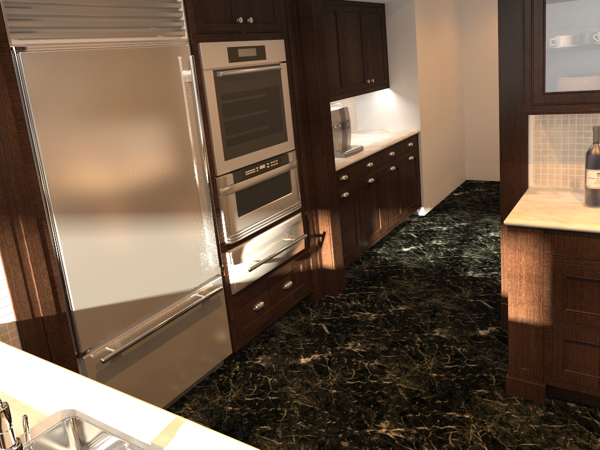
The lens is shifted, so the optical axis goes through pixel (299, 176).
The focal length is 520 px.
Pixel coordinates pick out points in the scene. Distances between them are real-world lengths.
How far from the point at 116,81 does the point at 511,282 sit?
2.01 meters

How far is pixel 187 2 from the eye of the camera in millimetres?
2576

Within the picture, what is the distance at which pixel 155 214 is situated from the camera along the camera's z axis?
2456mm

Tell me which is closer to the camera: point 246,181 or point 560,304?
point 560,304

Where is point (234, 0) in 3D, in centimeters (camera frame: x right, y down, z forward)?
(-36, -97, 286)

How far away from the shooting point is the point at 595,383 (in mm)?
2332

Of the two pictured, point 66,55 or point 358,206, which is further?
point 358,206

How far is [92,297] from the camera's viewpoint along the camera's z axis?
2187mm

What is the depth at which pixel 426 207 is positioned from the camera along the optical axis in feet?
17.9

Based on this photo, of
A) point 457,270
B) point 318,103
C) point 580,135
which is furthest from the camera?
point 457,270

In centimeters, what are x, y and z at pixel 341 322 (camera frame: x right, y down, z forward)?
(28, 96, 340)

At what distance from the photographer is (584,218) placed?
2.26m

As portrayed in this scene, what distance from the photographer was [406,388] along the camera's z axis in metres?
2.68

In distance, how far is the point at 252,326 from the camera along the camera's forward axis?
3.11m

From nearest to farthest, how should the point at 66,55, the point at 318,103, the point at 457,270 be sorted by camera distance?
the point at 66,55 < the point at 318,103 < the point at 457,270

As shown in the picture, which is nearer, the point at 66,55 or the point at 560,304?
the point at 66,55

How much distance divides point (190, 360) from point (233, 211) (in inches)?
31.8

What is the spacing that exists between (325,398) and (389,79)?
3.45 m

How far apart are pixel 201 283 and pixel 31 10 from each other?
1.51 meters

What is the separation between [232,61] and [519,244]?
5.71ft

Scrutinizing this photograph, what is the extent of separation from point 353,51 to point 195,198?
8.22 ft

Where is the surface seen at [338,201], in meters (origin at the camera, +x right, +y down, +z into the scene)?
(0.30, 0.19, 3.93)

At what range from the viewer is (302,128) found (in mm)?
3477
